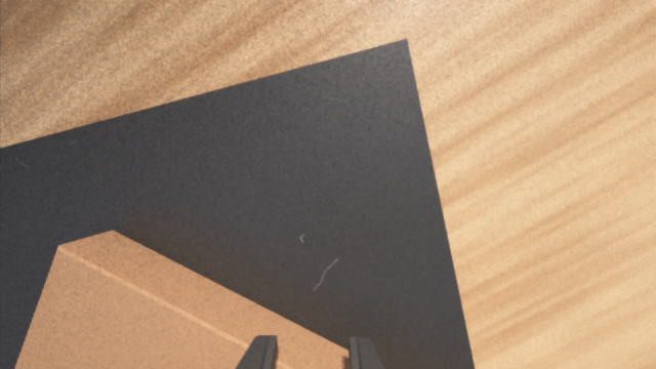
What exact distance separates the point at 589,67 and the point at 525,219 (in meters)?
0.050

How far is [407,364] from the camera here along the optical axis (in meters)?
0.109

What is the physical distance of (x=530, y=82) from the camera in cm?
10.0

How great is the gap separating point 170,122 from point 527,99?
0.382 ft

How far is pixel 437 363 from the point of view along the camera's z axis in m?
0.108

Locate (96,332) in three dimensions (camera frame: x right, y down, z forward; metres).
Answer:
(-0.069, 0.044, 0.096)

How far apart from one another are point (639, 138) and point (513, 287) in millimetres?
58

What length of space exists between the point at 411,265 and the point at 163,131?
0.096 metres

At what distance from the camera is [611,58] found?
9.7 cm

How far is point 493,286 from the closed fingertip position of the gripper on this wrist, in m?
0.061

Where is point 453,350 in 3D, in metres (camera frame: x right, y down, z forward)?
(0.041, 0.054, 0.107)

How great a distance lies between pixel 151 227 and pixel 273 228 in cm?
4.5

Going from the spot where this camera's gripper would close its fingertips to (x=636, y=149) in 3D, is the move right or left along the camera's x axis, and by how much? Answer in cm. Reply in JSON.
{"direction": "right", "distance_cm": 9.7}

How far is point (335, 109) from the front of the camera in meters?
0.105

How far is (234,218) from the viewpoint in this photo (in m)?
0.112

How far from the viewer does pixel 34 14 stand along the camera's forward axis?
11.8cm

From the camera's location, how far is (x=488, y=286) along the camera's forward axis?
106mm

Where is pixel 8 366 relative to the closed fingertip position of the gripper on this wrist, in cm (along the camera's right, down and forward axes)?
(-12.2, 2.9, 3.9)

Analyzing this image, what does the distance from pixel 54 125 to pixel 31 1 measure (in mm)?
45

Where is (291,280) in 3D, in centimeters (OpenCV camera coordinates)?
(-1.2, 3.3, 11.1)

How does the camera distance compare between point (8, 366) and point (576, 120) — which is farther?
point (8, 366)

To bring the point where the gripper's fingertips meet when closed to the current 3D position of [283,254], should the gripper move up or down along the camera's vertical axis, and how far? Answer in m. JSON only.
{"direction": "up", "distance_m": 0.019}

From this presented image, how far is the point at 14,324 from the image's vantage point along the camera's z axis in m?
0.126
